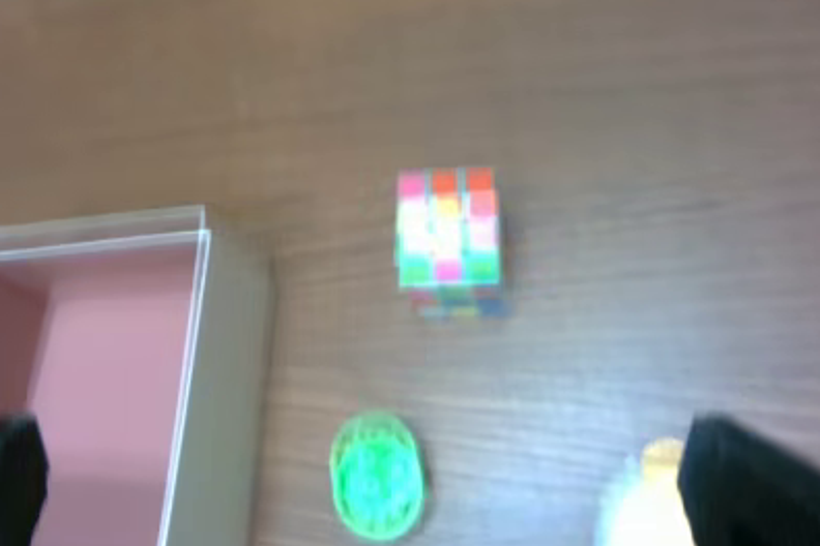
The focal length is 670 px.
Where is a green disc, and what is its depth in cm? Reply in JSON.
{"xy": [373, 447], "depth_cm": 37.2}
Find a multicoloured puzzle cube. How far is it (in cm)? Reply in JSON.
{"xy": [448, 226], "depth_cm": 37.6}
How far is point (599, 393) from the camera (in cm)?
36.5
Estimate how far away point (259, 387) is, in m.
0.420
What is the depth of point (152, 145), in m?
0.559
